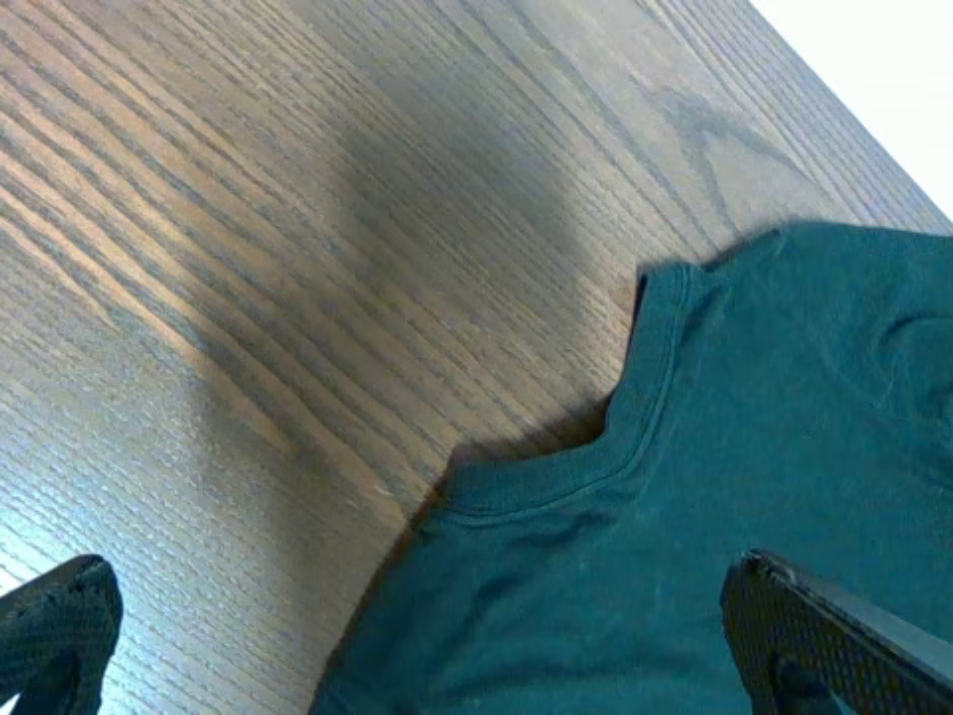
How far off are the gripper fingertips from the fabric seen at (818, 350)?
Options: 0.644 m | 0.326 m
=> 0.326 m
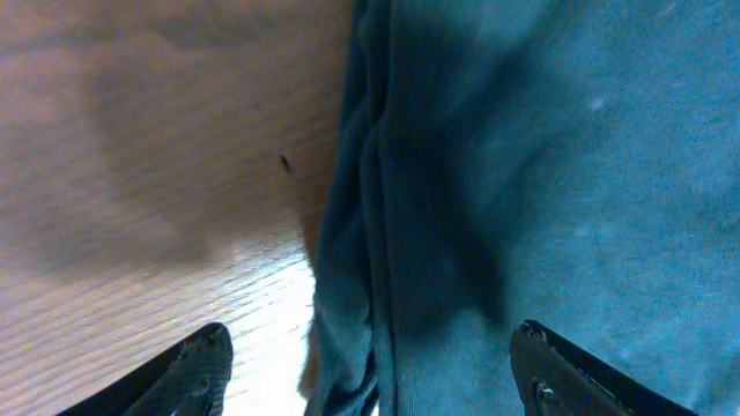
How far off are the gripper fingertips from the garment seen at (535, 200)?
Options: 0.066 m | 0.137 m
=> 0.066 m
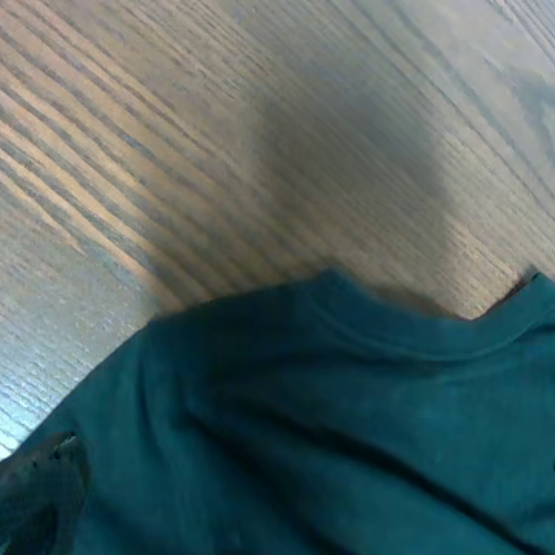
How far off are the gripper fingertips from the fabric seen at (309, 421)?
Options: 0.155 m | 0.097 m
=> 0.155 m
